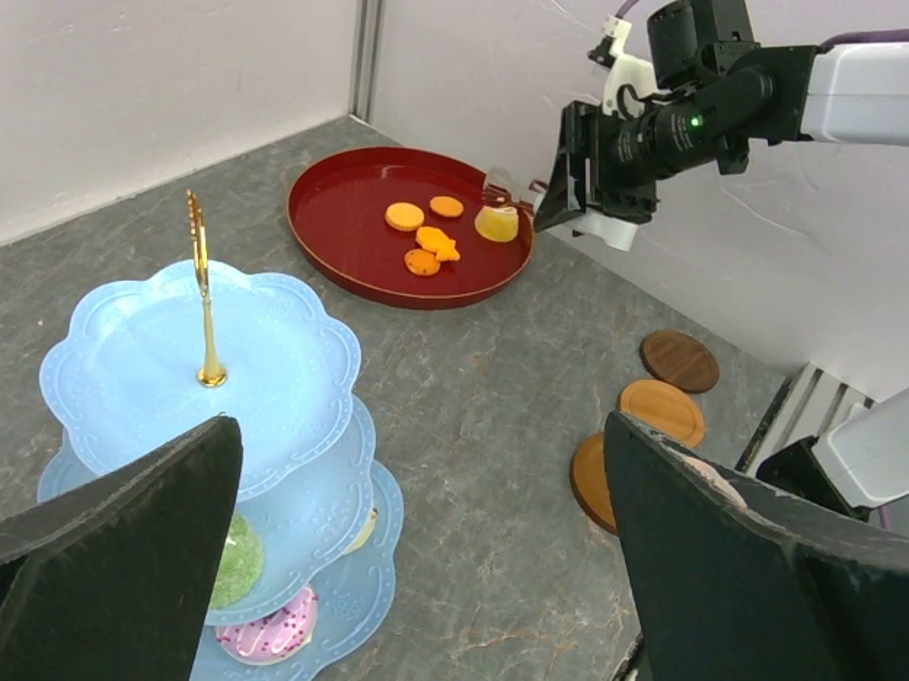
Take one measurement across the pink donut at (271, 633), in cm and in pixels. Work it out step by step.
Real size: about 5.9 cm
Edge pixels: (231, 652), (317, 612)
Apparent size = sqrt((317 - 231)^2 + (652 - 612)^2) = 95 px
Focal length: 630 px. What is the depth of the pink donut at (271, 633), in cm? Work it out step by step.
Depth = focal length * real size / apparent size = 630 * 5.9 / 95 = 39.1 cm
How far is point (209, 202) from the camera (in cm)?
74.9
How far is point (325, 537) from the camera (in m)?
0.384
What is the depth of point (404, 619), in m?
0.464
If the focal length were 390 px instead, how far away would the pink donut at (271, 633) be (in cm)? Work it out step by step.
Depth = focal length * real size / apparent size = 390 * 5.9 / 95 = 24.2 cm
